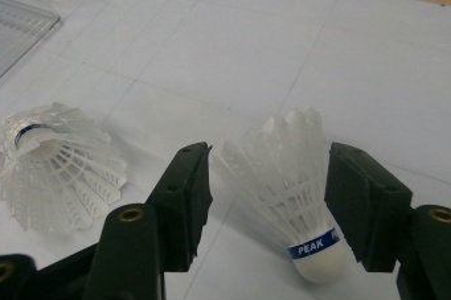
From this photo, how wide is the white shuttlecock near x=60, y=167 in m? Roughly is fine. Leave out the unit.
0.08
Distance of the white shuttlecock near x=60, y=167 from the lens in m? Roughly is fine. Leave out the unit.
0.20
